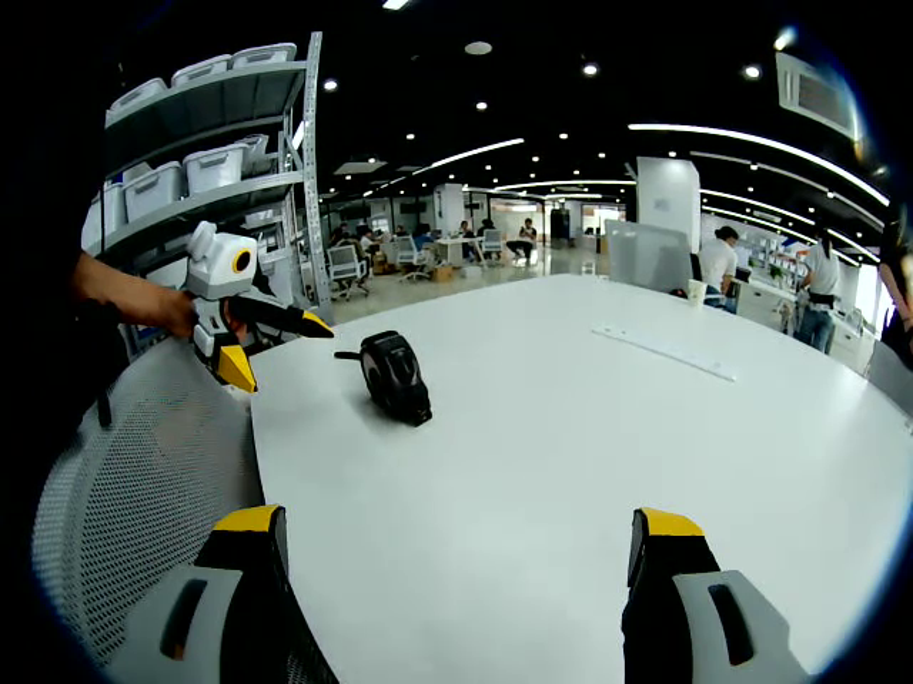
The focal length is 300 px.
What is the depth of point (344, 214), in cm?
502.2
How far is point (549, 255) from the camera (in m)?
5.03
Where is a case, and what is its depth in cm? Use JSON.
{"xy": [395, 376], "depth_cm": 30.4}
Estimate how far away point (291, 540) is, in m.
0.18
